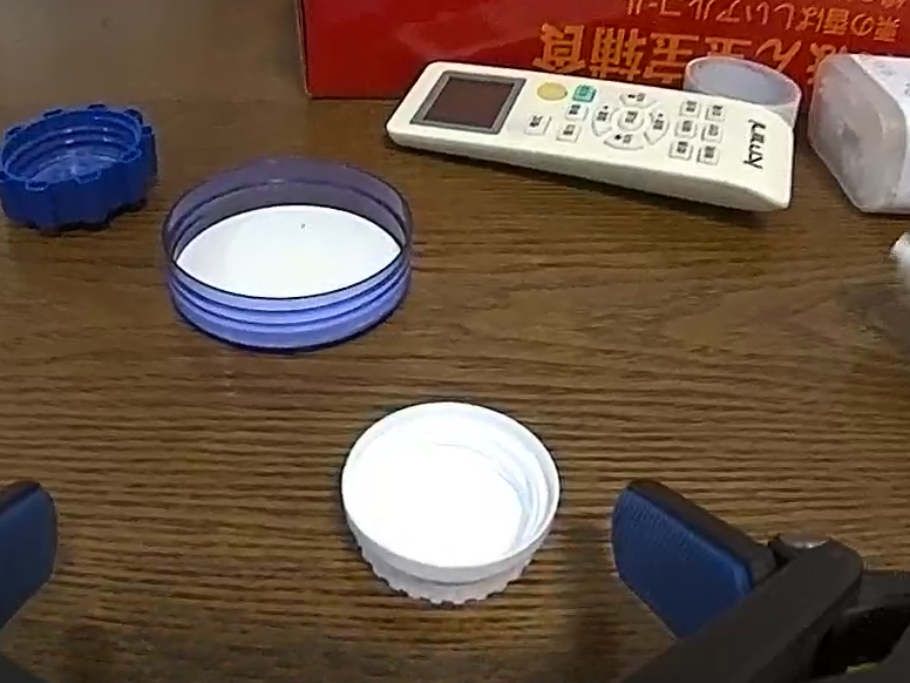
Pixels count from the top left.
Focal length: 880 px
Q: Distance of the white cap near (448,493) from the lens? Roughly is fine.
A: 6 in or so.
